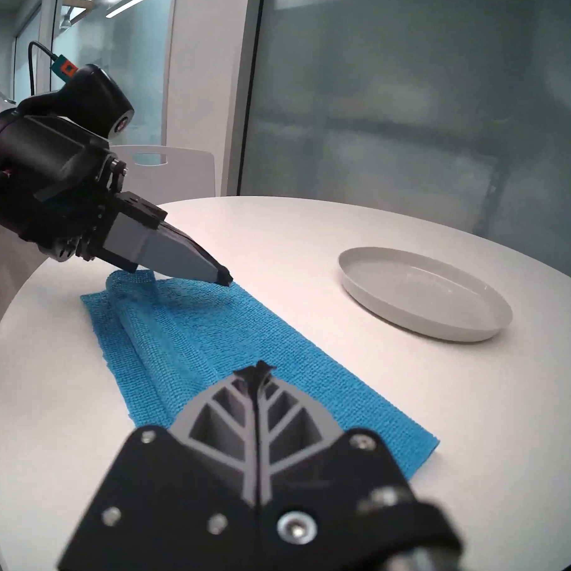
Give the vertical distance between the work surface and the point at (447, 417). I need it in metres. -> about 0.000 metres
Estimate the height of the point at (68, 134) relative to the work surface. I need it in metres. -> about 0.124 metres
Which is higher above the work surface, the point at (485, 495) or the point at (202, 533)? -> the point at (202, 533)
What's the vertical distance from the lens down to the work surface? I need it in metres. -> about 0.134 metres
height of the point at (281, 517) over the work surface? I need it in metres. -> about 0.076 metres
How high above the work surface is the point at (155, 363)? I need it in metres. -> about 0.016 metres
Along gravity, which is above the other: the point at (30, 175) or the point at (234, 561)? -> the point at (30, 175)
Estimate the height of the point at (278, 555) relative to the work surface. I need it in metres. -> about 0.076 metres
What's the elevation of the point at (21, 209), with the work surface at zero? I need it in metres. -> about 0.084 metres
